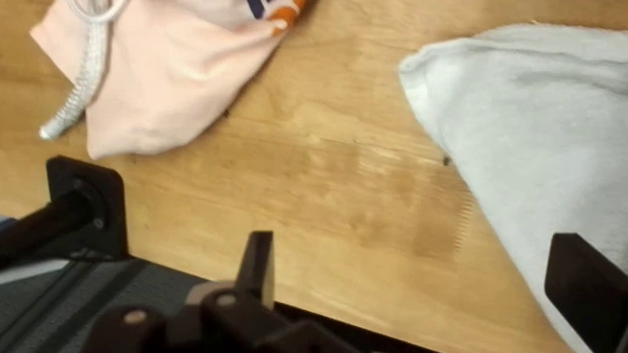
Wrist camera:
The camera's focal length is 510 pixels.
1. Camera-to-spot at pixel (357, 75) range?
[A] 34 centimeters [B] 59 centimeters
A
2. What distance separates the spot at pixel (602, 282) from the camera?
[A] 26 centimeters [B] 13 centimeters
B
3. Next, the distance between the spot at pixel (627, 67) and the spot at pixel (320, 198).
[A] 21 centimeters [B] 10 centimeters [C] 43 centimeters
A
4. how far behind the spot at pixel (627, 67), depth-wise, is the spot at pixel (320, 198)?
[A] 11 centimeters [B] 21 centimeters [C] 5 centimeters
A
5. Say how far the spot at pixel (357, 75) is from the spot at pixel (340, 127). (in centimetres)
4 centimeters
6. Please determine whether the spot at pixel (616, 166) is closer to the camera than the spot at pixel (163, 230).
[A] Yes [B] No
A
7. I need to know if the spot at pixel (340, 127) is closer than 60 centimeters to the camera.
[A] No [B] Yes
B
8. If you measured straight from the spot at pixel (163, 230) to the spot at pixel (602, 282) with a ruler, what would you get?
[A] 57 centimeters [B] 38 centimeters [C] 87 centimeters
B
